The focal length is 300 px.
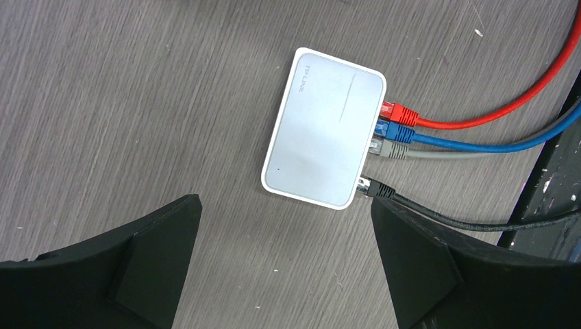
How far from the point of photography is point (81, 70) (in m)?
0.212

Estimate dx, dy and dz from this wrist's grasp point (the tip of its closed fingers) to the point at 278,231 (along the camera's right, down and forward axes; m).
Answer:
(-0.006, 0.035, 0.088)

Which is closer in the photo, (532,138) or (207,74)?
(207,74)

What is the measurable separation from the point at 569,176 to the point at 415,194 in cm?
14.1

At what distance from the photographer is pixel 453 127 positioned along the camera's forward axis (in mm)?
230

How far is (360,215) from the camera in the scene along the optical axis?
0.243 meters

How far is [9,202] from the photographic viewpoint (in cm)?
21.6

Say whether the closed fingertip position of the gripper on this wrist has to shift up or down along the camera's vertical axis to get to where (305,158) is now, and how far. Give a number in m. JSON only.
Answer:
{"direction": "up", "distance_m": 0.023}

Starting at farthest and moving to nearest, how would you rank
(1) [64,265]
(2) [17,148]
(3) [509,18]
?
(3) [509,18] → (2) [17,148] → (1) [64,265]

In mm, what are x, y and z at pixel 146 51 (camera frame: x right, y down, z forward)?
(-105, -83, 214)

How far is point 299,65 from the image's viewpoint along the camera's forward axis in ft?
0.667

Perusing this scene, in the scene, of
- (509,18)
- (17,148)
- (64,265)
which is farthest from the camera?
(509,18)

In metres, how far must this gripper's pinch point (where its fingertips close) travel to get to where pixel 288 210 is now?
0.089

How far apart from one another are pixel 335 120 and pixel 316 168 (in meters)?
0.036

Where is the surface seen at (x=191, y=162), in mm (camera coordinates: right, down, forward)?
(-76, -2, 226)

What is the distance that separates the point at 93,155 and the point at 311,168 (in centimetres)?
16.2

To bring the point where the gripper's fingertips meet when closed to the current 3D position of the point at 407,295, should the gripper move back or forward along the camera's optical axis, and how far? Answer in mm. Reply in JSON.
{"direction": "back", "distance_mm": 43}

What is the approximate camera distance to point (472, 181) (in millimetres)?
249

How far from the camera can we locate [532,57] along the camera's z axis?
0.243 m

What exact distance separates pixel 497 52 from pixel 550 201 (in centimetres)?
13.9

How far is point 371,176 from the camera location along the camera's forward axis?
0.240 m

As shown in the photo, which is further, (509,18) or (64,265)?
(509,18)

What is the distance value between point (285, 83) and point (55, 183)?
0.615ft

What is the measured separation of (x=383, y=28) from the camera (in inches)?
9.00

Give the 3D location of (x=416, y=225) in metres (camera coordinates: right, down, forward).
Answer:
(0.043, 0.021, 0.100)

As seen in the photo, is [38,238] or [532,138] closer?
[38,238]
